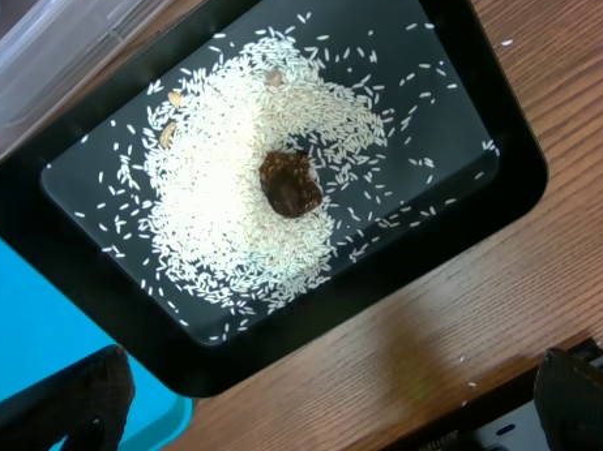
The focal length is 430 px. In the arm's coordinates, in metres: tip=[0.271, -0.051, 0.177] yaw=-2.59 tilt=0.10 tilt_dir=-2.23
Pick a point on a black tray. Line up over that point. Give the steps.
Black tray: pixel (496, 183)
Spot straight below the gripper: (306, 159)
Offset right in the image ≈ 0.124 m
Offset up in the image ≈ -0.019 m
Image right, in the arm's axes = (cos(yaw), sin(yaw)) = (cos(-2.59), sin(-2.59)) = (-0.852, -0.524)
Image up, in the arm's axes = (-sin(yaw), cos(yaw)) = (0.524, -0.852)
Move = offset right × image right + offset up × image up = 0.124 × (-0.852, -0.524) + (-0.019) × (0.524, -0.852) = (-0.116, -0.049) m
Target = tip + move = (0.271, -0.051) + (-0.116, -0.049) = (0.155, -0.100) m
Distance to move = √((-0.116)² + (-0.049)²) = 0.126 m
Lined up already (within 0.02 m)? 0.126 ≥ 0.02, so no
